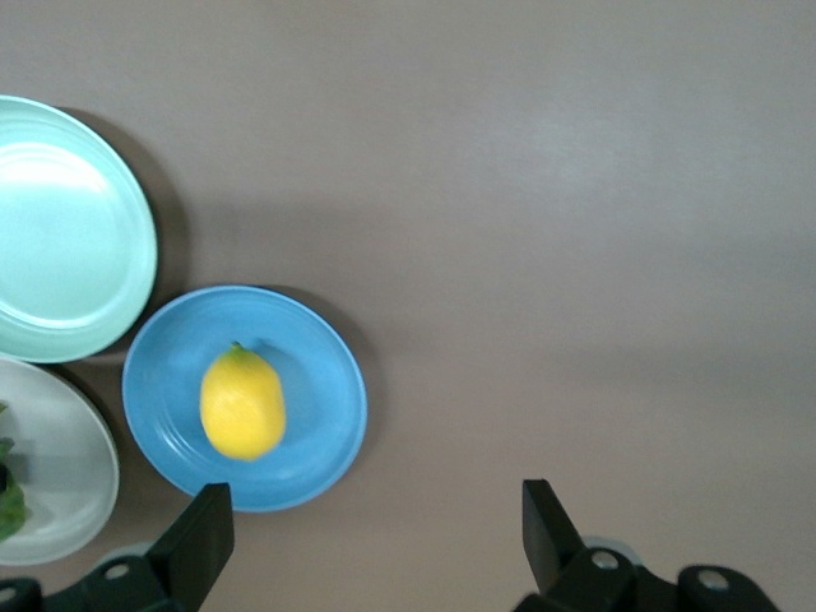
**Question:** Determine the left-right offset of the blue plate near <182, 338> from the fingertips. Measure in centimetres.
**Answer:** Probably 17.3 cm left.

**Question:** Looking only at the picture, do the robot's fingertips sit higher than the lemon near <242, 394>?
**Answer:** Nope.

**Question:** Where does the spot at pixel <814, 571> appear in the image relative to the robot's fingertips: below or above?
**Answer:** The spot at pixel <814, 571> appears below the robot's fingertips in the image.

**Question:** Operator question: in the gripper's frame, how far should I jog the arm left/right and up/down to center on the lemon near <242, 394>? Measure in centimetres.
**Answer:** Go 11.0 cm left and 2.6 cm down.

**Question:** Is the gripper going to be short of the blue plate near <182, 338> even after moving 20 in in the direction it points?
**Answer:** nope

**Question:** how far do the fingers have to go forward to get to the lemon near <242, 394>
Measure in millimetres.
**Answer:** Something like 193 mm.

